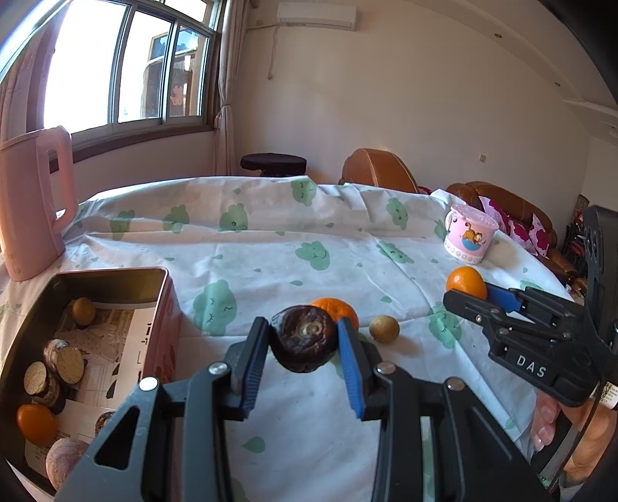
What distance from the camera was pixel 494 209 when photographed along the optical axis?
1685 millimetres

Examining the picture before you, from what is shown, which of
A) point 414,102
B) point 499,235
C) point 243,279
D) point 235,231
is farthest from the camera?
point 414,102

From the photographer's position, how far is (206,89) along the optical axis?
1593 mm

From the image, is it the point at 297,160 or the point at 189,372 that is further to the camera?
the point at 297,160

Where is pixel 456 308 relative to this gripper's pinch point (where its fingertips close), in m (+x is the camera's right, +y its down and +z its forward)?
(0.118, -0.001, 0.020)

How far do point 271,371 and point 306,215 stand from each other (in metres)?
0.257

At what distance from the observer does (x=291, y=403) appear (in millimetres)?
143

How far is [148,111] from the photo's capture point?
113.0cm

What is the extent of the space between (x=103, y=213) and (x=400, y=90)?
8.596 ft

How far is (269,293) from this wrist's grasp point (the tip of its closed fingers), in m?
0.110

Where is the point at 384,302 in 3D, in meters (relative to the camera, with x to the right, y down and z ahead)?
(0.088, 0.042, 0.243)

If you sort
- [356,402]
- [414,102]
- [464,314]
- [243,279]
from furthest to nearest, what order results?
[414,102], [243,279], [464,314], [356,402]

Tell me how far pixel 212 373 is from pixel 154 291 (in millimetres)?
156

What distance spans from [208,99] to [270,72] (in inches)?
28.19

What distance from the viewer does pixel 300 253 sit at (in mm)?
308

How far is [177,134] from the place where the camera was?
1407mm

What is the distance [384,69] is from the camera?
66.04 inches

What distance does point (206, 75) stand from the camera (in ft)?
4.930

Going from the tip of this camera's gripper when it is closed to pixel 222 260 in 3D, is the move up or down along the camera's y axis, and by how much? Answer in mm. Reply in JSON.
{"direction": "up", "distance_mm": 40}

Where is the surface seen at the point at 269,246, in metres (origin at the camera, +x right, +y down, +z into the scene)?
(-0.044, -0.023, 0.314)

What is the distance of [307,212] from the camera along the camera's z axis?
36.7cm

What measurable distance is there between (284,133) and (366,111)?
87.5 centimetres

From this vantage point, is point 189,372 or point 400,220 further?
point 400,220

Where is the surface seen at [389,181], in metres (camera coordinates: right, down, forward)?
(0.483, -0.464, 1.197)

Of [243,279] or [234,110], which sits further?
[234,110]

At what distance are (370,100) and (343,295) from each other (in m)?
2.440

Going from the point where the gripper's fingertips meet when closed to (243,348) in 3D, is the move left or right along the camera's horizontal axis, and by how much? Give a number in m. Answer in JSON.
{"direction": "left", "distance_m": 0.024}
